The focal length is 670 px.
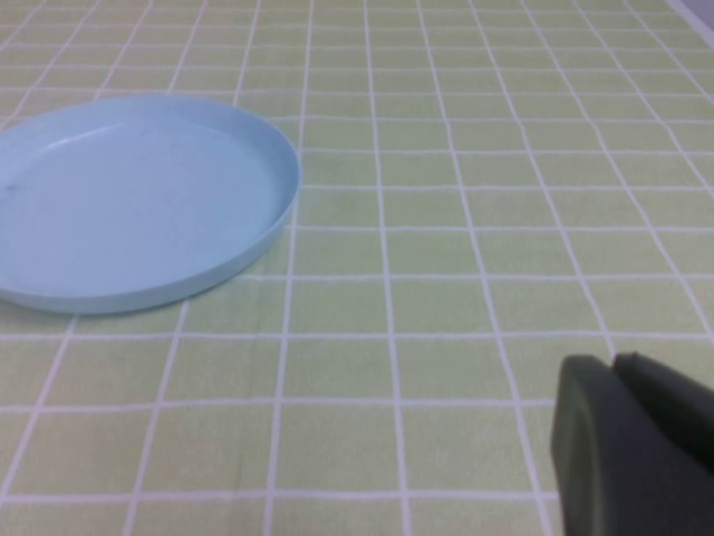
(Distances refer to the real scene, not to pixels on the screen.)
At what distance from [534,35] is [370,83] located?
0.176 meters

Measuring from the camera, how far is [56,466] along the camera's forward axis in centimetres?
27.0

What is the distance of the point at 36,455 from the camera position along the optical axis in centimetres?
27.4

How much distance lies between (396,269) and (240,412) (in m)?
0.119

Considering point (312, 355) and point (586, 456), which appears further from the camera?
point (312, 355)

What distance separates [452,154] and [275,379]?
21.9cm

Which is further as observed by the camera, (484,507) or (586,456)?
(484,507)

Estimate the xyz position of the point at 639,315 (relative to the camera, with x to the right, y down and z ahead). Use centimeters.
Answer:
(14.2, 1.6, 34.0)

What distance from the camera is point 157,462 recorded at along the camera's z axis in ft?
0.893

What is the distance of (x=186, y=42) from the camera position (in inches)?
22.63

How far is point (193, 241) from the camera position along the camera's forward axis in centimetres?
37.6

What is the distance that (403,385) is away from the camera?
30.4 cm

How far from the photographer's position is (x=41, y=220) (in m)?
0.389

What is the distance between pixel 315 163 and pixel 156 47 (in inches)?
8.73

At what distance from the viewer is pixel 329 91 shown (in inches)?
20.29

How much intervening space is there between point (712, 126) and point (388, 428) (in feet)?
1.163

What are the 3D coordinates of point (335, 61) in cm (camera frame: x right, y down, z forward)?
(-1.6, -18.0, 55.4)

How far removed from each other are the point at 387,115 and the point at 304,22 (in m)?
0.181

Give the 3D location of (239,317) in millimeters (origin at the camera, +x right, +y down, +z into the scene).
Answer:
(-57, 17, 334)

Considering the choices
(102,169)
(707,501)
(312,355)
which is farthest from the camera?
(102,169)

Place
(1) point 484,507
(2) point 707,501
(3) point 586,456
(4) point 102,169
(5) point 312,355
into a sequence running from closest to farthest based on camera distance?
(2) point 707,501 → (3) point 586,456 → (1) point 484,507 → (5) point 312,355 → (4) point 102,169

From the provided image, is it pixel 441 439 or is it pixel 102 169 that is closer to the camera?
pixel 441 439

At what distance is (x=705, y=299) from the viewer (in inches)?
13.76
